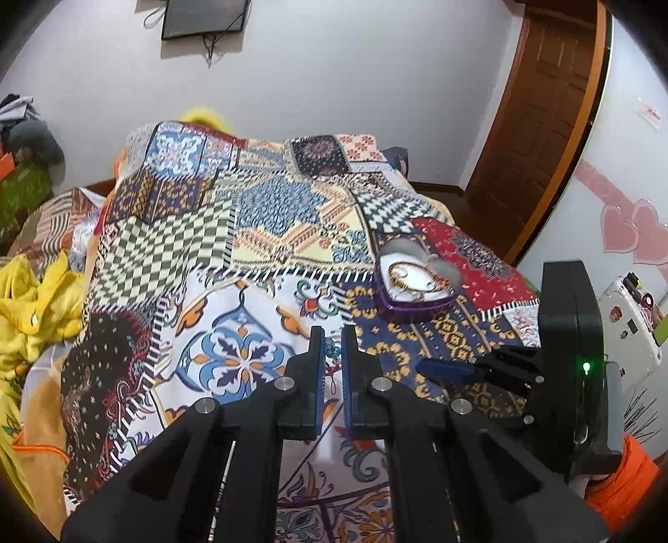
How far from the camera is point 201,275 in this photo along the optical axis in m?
0.218

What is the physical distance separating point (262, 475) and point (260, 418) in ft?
0.063

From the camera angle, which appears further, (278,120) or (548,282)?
(278,120)

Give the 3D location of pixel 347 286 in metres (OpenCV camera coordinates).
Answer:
(0.014, 0.018, 0.279)

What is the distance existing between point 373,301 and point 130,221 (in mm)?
400

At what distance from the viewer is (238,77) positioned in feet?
3.122

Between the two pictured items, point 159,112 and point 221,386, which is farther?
point 159,112

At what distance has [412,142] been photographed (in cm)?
161.4

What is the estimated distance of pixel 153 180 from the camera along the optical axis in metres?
0.389

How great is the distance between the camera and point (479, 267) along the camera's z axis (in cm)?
32.7

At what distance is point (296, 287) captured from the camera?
0.827 feet

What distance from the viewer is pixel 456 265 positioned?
32.2 cm

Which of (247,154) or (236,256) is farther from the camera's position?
(247,154)

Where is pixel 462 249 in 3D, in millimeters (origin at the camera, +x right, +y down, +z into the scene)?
(192, -31, 351)

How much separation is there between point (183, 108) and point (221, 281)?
1281mm

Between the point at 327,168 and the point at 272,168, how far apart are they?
7.23 inches

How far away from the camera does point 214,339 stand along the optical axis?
6.59 inches
